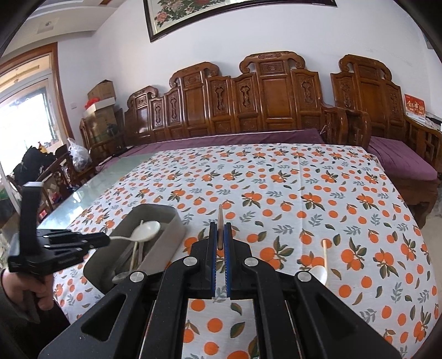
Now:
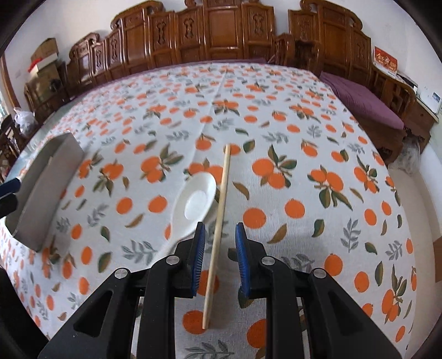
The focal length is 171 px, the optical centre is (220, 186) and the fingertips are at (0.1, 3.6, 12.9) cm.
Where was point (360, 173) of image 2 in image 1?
[404, 247]
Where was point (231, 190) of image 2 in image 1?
[330, 274]
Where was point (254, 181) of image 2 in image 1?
[343, 267]
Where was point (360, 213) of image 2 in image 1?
[403, 277]
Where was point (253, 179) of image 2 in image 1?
[342, 265]
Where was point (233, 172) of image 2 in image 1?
[330, 262]
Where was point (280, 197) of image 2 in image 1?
[358, 275]
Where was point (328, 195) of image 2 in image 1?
[384, 269]
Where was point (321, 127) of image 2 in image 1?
[379, 214]
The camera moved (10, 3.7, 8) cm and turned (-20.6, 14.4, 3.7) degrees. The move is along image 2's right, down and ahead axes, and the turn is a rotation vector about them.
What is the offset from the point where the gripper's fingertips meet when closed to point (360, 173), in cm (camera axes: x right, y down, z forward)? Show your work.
Same point in image 1: (404, 247)
Lens distortion: too large to triangulate
Depth by eye ≈ 17.2 cm
Right of the camera ≈ 19.1 cm
Down from the camera ≈ -1.8 cm
From the fingertips = (right, down, depth) - fingertips = (19.1, -1.8, 17.2) - (0.1, 3.6, 12.9) = (19.0, -5.4, 4.3) cm
Between the fingers? no
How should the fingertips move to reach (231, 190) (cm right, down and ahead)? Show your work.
Same point in image 1: (330, 274)
Lens distortion: too large to triangulate
Depth by eye ≈ 17.1 cm
Right of the camera = (x - centre x) · depth / focal length = (231 - 220) · 17.1 / 171 = 1.1 cm
Down from the camera = (y - centre y) · depth / focal length = (190 - 186) · 17.1 / 171 = 0.4 cm
From the fingertips = (right, down, depth) - fingertips = (1.1, 0.4, 17.1) - (0.1, 3.6, 12.9) = (1.0, -3.2, 4.2) cm
Between the fingers? no
